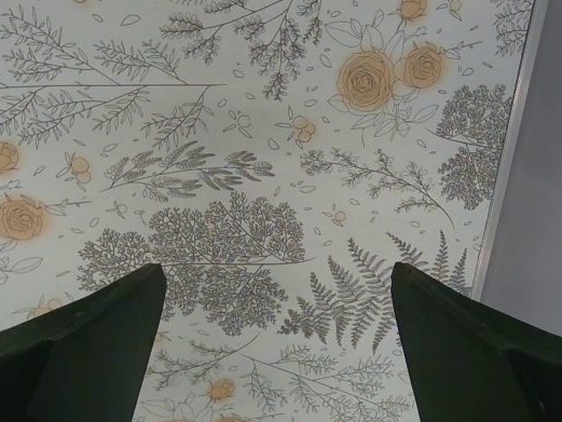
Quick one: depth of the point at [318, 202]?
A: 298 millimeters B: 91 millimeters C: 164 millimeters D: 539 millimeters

A

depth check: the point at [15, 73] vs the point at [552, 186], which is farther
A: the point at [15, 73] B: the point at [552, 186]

B

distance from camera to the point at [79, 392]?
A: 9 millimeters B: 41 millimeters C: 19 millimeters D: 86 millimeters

D

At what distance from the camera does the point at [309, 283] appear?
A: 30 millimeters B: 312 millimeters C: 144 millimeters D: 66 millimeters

B

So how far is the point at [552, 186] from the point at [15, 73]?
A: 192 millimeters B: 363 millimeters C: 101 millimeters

B

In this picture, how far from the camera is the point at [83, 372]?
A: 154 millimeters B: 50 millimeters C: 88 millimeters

C

